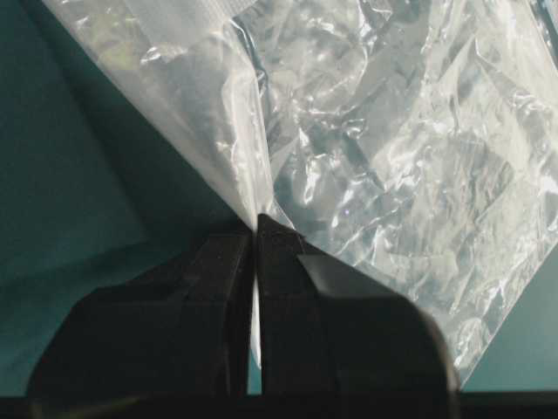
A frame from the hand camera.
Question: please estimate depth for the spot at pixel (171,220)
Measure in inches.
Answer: 4.9in.

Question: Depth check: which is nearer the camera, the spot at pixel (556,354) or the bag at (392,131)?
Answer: The bag at (392,131).

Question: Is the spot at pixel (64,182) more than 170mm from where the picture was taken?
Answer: No.

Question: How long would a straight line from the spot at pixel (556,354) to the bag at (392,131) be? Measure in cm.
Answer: 17.8cm.

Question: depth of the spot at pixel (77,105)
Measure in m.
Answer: 0.097m.

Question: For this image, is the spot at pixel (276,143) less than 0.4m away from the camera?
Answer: Yes.

